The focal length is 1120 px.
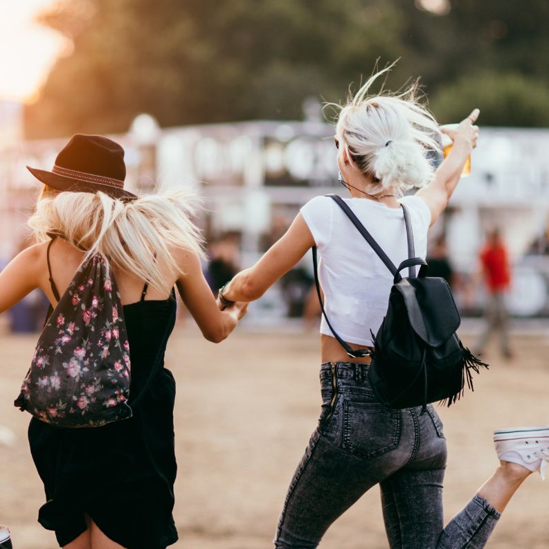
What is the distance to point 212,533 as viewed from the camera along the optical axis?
633 cm

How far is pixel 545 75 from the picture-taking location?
42.5 meters

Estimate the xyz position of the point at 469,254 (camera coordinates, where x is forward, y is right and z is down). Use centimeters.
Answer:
(2383, 409, -42)

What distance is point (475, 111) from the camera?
12.3ft

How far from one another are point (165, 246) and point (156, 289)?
0.38ft

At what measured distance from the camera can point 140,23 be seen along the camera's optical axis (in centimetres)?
4155

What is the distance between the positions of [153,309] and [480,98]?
36412mm

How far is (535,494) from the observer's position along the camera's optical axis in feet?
24.7

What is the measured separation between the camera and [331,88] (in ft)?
134

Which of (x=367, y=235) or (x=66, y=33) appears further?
(x=66, y=33)

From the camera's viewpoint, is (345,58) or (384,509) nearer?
(384,509)

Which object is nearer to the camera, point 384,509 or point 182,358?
point 384,509

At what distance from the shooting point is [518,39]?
44.6m

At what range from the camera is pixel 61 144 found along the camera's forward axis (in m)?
24.5

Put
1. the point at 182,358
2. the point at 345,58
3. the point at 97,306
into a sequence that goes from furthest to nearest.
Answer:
1. the point at 345,58
2. the point at 182,358
3. the point at 97,306

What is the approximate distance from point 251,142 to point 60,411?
1897 centimetres

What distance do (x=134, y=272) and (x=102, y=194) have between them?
0.79 ft

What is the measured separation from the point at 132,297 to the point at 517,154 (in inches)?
843

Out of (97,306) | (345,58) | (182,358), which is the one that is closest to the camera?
(97,306)

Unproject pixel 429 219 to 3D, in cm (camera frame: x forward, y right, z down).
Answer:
(324, 44, -16)

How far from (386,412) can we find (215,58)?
3870cm

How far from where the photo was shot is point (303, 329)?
870 inches

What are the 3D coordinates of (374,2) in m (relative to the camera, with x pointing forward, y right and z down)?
(46.46, 4.08, -11.10)
